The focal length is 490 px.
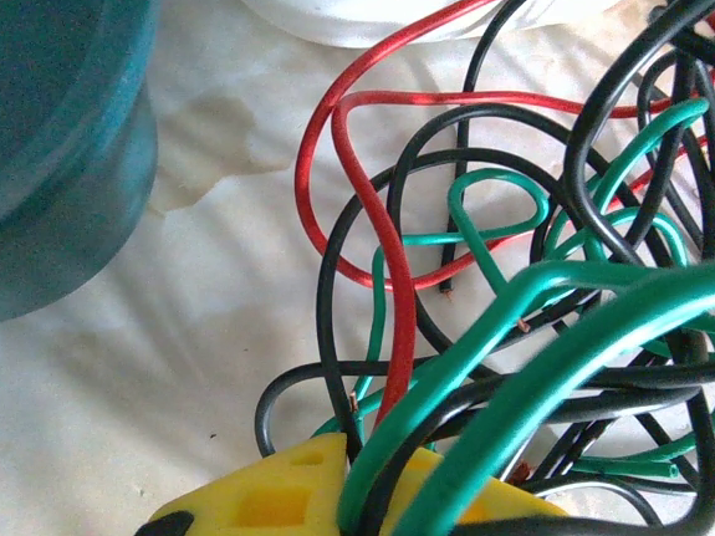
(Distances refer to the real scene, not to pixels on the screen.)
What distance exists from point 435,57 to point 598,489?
13.2 cm

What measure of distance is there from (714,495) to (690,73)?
0.084 m

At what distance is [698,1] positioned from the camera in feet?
0.256

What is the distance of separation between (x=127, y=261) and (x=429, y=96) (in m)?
0.093

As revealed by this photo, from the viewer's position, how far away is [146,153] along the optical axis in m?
0.106

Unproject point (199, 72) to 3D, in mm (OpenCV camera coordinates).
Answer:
(-43, -53, 135)

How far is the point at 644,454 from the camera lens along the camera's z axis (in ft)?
0.422

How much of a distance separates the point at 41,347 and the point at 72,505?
0.036 metres

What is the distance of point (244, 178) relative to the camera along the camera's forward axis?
13.0 cm

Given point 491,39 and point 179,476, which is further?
point 491,39

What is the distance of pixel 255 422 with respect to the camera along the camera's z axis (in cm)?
11.1

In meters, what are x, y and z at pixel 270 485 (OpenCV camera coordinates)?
(-0.013, 0.032, 0.071)

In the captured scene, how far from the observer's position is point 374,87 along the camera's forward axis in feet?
0.472

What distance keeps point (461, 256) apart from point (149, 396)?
86 millimetres

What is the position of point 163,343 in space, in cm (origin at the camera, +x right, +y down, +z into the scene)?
(-4.7, 1.8, 11.7)

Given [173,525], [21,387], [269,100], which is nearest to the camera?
[173,525]

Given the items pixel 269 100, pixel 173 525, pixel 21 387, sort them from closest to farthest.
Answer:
pixel 173 525
pixel 21 387
pixel 269 100

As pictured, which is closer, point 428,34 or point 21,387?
point 21,387

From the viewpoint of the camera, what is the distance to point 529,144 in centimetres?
15.0

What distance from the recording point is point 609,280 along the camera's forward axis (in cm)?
6.0

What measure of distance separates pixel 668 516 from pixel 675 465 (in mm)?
15

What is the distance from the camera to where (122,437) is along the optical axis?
111mm

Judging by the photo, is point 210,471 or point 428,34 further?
point 428,34
